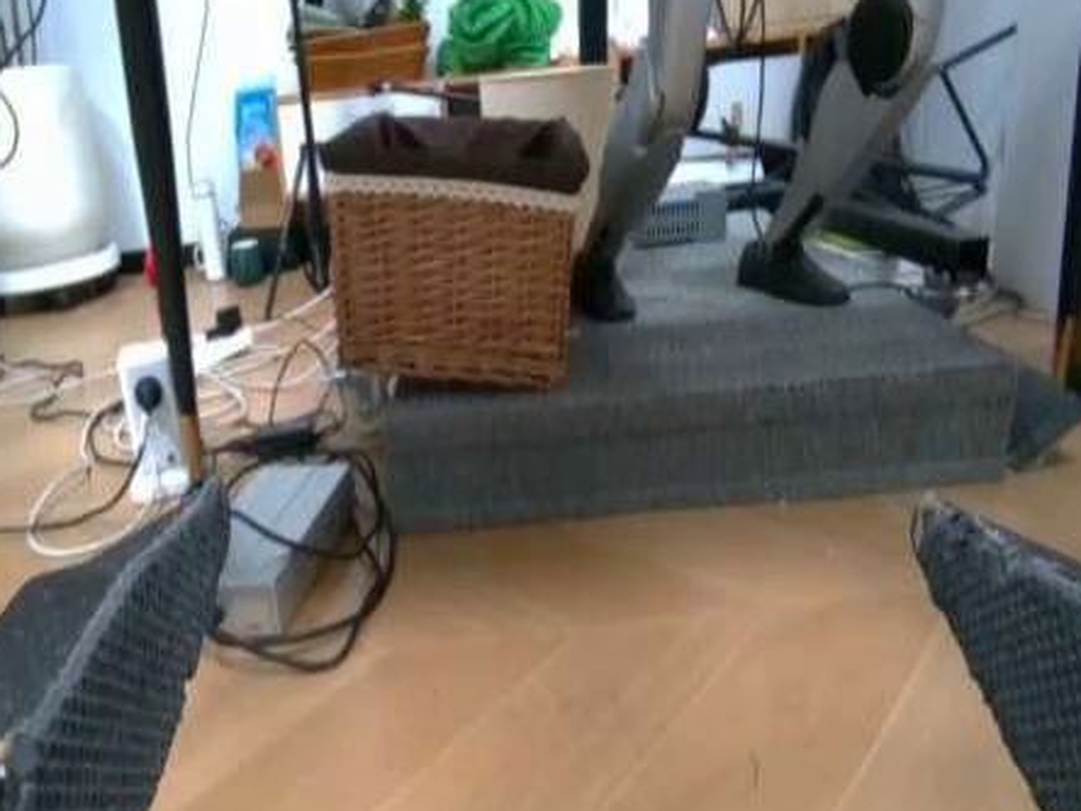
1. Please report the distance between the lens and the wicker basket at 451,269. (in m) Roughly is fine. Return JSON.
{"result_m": 0.96}
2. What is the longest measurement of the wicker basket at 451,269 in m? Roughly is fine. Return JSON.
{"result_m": 0.29}
